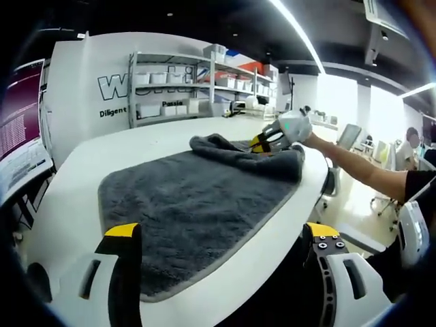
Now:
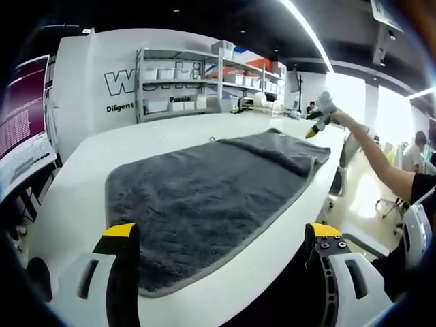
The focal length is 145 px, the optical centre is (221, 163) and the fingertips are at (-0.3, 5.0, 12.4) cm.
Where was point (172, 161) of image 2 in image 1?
[164, 167]
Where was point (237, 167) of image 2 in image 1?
[227, 172]
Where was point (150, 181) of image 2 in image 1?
[143, 188]
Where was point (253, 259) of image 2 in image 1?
[247, 261]
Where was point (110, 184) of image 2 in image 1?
[102, 192]
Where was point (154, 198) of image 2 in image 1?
[147, 204]
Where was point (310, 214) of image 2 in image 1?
[301, 215]
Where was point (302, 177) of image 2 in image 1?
[292, 179]
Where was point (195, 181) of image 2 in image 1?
[187, 186]
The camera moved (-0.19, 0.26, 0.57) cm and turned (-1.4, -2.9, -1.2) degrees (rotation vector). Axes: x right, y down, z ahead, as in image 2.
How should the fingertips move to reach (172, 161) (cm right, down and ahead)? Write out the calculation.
Match in image 1: (164, 167)
Lens distortion: small
Corrected for the turn = (164, 167) rotated by (1.4, 2.9, 1.2) degrees = (172, 162)
Shift in y = 162 - 161 = 1 px, too small to triangulate
Estimated depth ≈ 34.6 cm
Right of the camera ≈ -12.1 cm
Down from the camera ≈ -0.5 cm
Offset = (right, down, depth) - fingertips = (-12.1, -0.5, 34.6) - (-0.3, 5.0, 12.4) = (-11.8, -5.5, 22.2) cm
Is that point where the fingertips would close? no
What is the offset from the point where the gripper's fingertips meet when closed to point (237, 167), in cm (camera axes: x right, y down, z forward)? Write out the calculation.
Match in image 1: (227, 172)
Lens distortion: small
Corrected for the turn = (227, 172) rotated by (1.4, 2.9, 1.2) degrees = (234, 169)
Shift in x = 234 - 237 = -3 px, too small to triangulate
Estimated depth ≈ 32.2 cm
Right of the camera ≈ 3.6 cm
Down from the camera ≈ 1.1 cm
Offset = (right, down, depth) - fingertips = (3.6, 1.1, 32.2) - (-0.3, 5.0, 12.4) = (3.9, -3.9, 19.8) cm
Is that point where the fingertips would close? no
